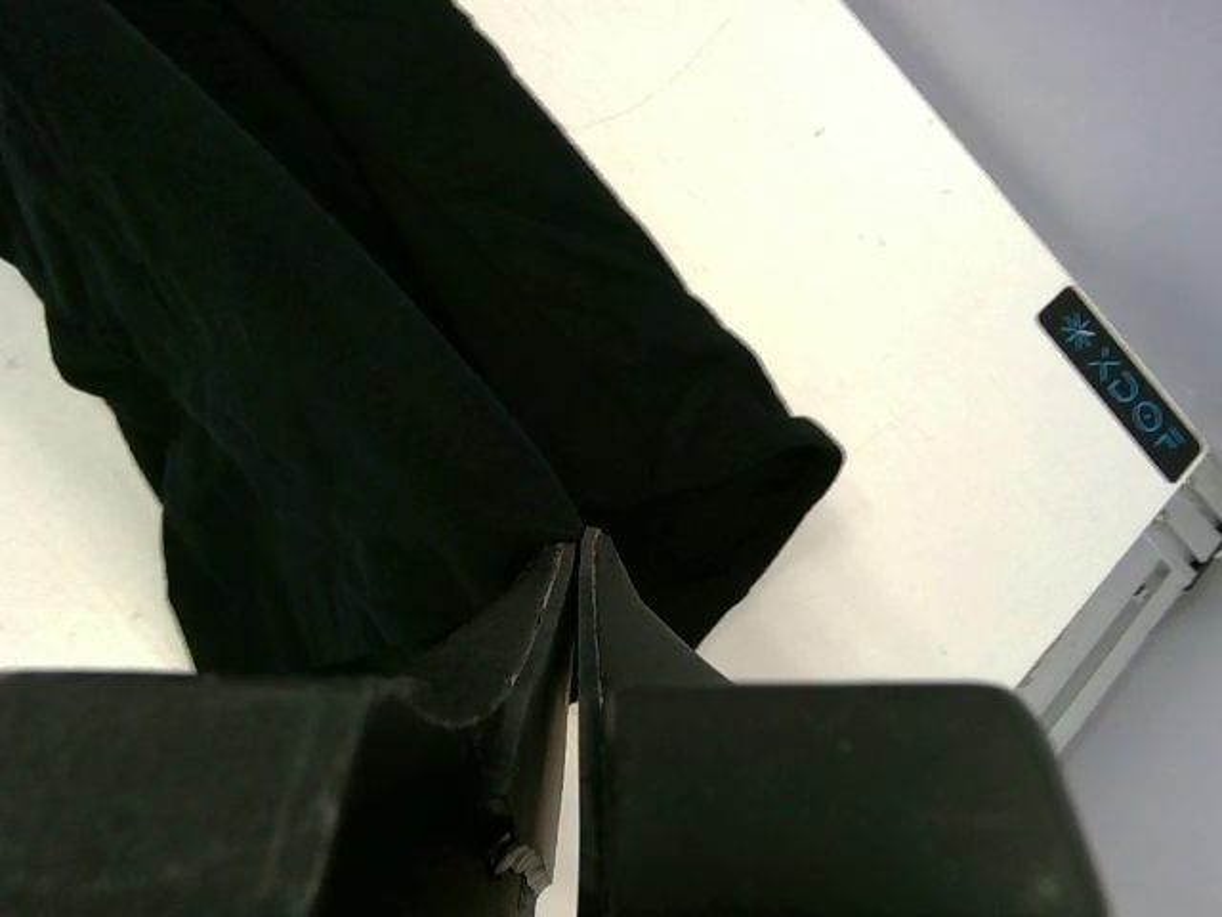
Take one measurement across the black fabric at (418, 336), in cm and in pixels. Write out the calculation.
True size ≈ 25.6 cm
Edge pixels: (52, 336), (732, 336)
Size in pixels = 732 - 52 = 680 px
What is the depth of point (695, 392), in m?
0.297
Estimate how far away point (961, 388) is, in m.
0.358
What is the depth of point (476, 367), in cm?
28.6
